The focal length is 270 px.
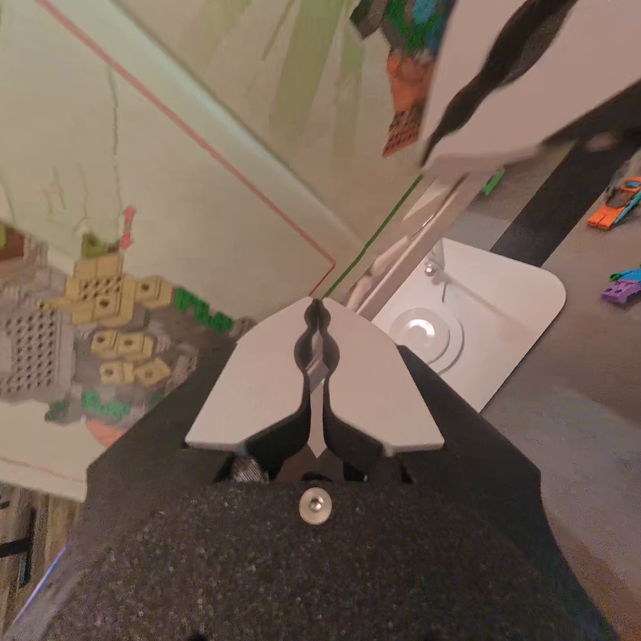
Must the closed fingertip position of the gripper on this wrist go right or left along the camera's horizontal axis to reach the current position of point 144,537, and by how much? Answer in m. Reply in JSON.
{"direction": "left", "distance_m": 0.028}

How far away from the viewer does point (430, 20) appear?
4.28 inches

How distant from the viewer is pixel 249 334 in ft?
0.32

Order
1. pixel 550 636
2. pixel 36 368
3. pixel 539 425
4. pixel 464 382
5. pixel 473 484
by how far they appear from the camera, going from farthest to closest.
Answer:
pixel 464 382 → pixel 539 425 → pixel 36 368 → pixel 473 484 → pixel 550 636

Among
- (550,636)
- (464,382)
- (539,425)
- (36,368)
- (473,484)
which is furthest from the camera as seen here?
(464,382)

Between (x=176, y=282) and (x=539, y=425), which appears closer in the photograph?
(x=176, y=282)

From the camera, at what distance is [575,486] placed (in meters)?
0.20

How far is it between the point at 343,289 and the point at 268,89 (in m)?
0.08

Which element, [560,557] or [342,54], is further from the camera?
[342,54]

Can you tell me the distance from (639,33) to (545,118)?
0.02 metres

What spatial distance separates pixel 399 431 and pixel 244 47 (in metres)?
0.12

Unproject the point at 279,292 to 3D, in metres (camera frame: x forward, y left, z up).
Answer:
(0.126, 0.019, 0.013)

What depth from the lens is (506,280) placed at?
0.26m

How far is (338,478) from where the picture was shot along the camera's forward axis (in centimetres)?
29.1

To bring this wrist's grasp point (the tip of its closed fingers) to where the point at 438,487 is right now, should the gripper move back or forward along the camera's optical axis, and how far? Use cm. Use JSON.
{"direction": "back", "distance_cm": 8.8}

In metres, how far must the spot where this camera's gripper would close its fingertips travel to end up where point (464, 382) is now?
0.19

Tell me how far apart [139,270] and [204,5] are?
0.09 meters

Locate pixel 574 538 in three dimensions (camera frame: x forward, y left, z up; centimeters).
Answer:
(18.8, -17.7, -15.2)

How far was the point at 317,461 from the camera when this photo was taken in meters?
0.31

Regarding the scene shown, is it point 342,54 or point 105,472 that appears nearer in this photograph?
point 105,472

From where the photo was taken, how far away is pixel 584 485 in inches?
7.59

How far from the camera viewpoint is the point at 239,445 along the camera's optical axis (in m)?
0.06

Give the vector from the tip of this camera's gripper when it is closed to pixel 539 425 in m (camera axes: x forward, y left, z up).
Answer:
(0.073, -0.177, -0.094)

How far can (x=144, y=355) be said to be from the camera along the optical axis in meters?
0.12

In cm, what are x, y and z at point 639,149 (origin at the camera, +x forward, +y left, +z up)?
(23.9, -28.3, 15.2)

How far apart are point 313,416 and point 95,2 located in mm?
336
